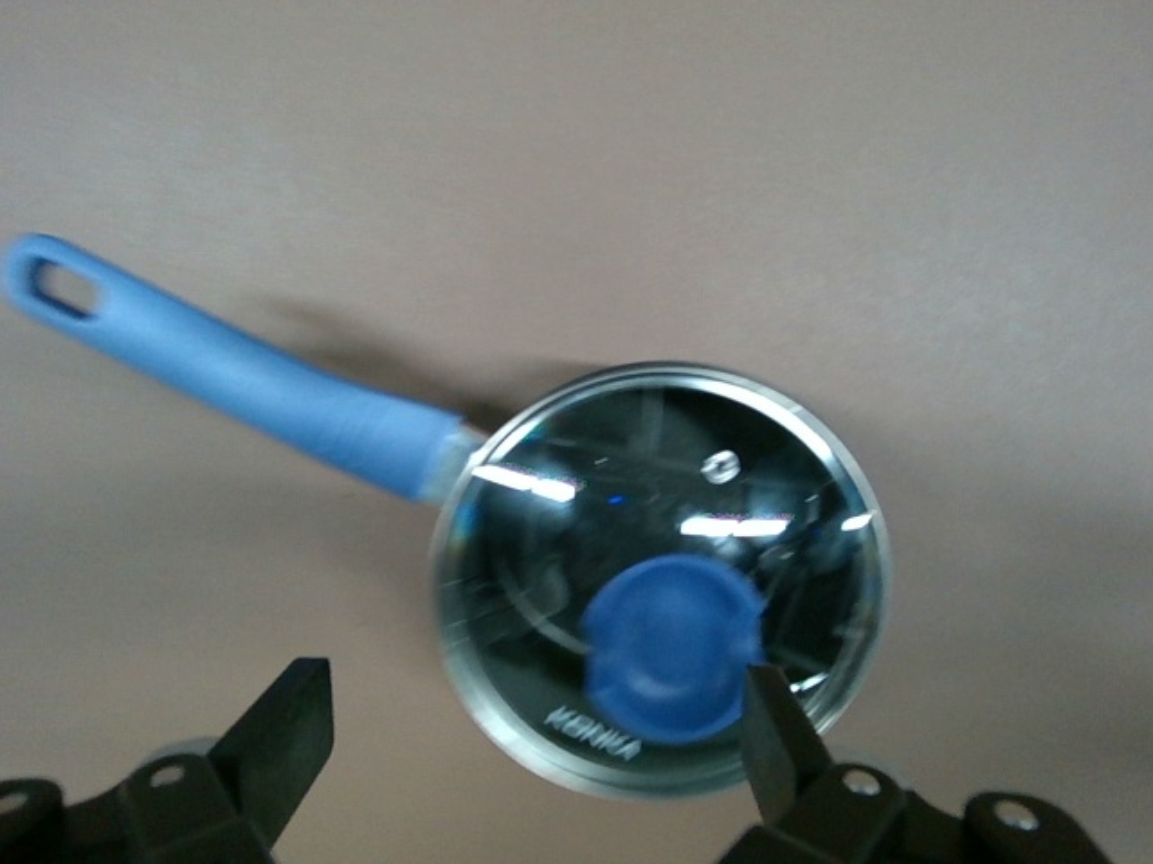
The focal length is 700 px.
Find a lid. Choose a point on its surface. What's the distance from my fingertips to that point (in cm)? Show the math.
Where the fingertips would meet: pixel (538, 703), depth ≈ 16.4 cm
Lid: pixel (667, 530), depth ≈ 28.5 cm
Forward = object depth - fingertip depth = 28.5 - 16.4 = 12.1 cm
Right of the fingertips ≈ 4.5 cm
Down from the fingertips ≈ -2.5 cm
Distance = √(forward² + right² + down²) = √(12.1² + 4.5² + (-2.5)²) = 13.1 cm
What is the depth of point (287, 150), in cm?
32.0
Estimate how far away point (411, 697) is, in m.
0.361
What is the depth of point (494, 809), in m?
0.370
